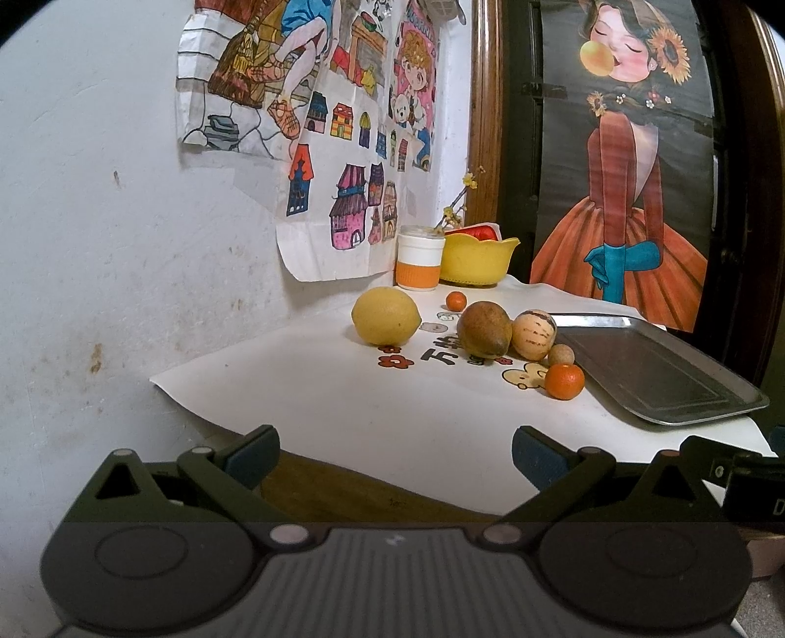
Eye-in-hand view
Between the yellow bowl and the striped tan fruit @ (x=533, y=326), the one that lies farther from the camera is the yellow bowl.
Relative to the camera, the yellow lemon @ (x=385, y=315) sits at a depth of 33 centimeters.
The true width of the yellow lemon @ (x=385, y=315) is 6 centimeters.
